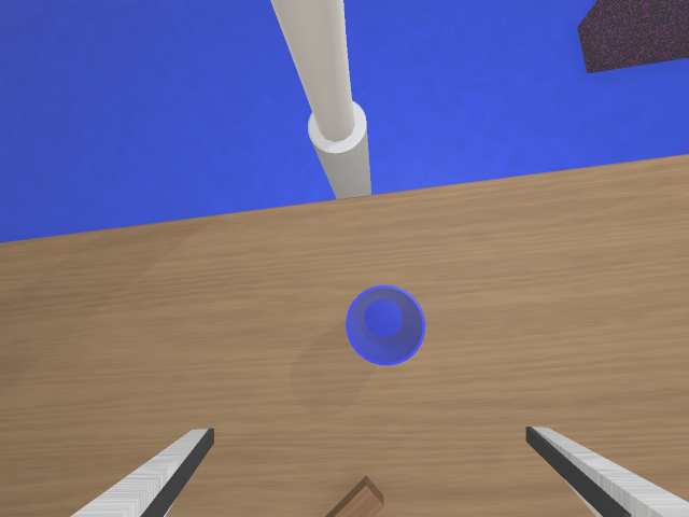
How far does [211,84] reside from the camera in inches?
49.17

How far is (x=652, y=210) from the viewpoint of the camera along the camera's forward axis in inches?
16.75

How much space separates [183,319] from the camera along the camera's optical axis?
48.0 cm

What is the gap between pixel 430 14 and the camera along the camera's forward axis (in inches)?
46.54

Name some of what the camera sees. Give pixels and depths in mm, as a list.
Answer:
- block (360, 501): 399 mm
- cup (385, 325): 442 mm

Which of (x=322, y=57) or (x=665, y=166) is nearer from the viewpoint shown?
(x=322, y=57)

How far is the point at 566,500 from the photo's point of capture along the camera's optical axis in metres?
0.396

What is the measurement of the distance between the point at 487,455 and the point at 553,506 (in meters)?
0.097

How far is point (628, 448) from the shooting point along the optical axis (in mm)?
395

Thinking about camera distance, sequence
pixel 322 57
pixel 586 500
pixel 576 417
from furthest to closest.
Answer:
pixel 576 417
pixel 322 57
pixel 586 500

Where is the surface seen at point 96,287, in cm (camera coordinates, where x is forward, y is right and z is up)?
(50.2, -40.0, -4.6)

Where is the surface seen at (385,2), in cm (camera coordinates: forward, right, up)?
(120.8, 16.1, 99.2)

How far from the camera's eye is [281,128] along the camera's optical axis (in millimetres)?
1193

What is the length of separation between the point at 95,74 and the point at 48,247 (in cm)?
123.1

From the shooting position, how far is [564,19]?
1.123 metres

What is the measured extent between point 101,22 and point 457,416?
195.3cm

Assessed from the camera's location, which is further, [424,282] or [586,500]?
[424,282]

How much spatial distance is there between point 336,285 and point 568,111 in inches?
45.17
